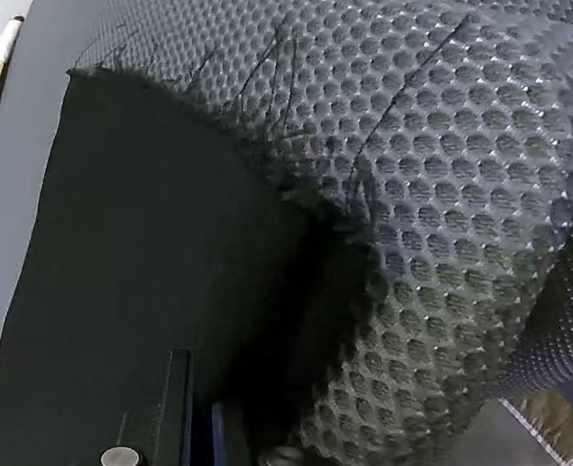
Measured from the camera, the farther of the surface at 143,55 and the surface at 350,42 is the surface at 143,55.
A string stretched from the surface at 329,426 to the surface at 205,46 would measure 12.5cm.
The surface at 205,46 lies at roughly 15.3cm from the camera.
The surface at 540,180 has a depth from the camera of 7.7cm.
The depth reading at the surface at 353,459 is 9.1cm.
